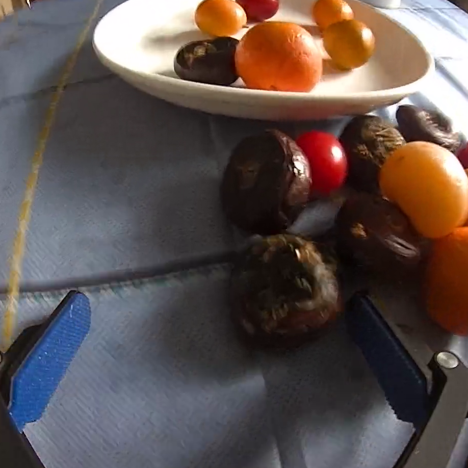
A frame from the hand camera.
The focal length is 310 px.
Is the dark wrinkled fruit at 265,180 more than 20 mm wide, edge to edge?
yes
Next, the distance between the white plate at 138,40 and the dark brown fruit at 370,138. Tell me briefly.
It comes to 193 mm.
What's the spatial distance between the dark wrinkled fruit at 265,180 and the dark round fruit at 206,60? Tell me briefly.
roughly 97 mm
